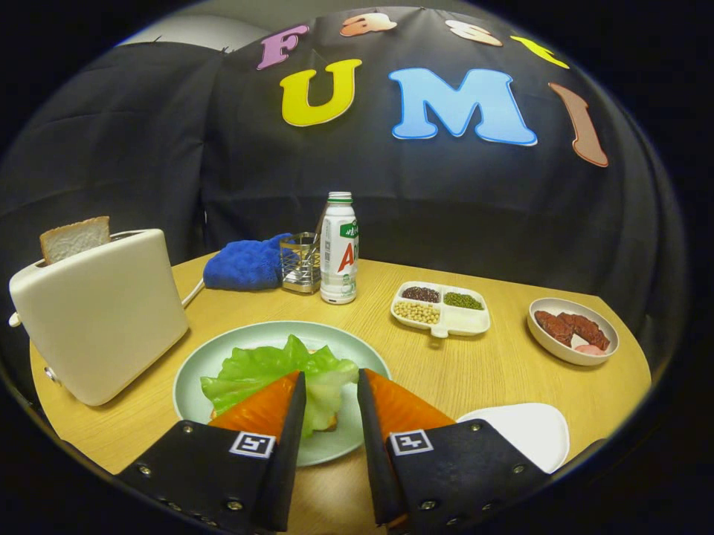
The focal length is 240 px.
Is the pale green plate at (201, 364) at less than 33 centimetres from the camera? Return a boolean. True
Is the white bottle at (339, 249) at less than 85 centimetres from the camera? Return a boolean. True
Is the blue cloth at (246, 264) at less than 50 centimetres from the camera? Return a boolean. True
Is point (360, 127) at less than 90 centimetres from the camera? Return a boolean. True
